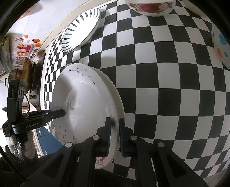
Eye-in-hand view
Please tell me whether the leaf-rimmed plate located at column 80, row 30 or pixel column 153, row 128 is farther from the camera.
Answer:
That would be the leaf-rimmed plate located at column 80, row 30.
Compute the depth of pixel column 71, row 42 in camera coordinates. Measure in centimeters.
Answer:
Estimated at 25.0 centimeters.
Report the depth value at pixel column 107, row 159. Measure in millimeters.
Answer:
114 millimeters, roughly.
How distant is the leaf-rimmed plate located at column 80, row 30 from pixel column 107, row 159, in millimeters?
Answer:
Roughly 377 millimeters in a straight line.
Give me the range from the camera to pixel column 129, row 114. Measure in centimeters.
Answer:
It's 16.2 centimeters away.
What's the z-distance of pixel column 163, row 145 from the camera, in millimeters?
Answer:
It's roughly 59 millimeters from the lens.
